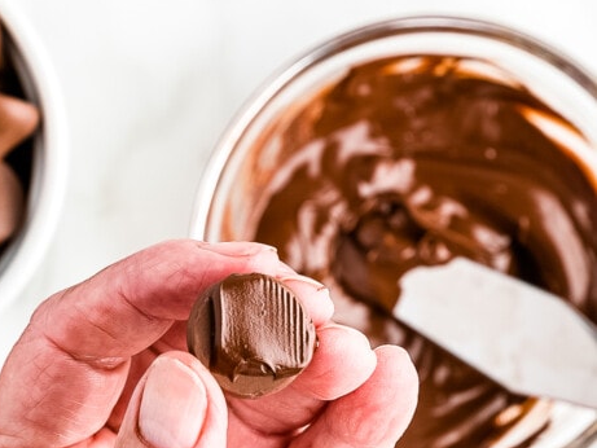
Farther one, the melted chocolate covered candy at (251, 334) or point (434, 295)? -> Point (434, 295).
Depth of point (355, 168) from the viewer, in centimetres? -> About 42.9cm.
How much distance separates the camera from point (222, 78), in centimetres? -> About 44.1cm.
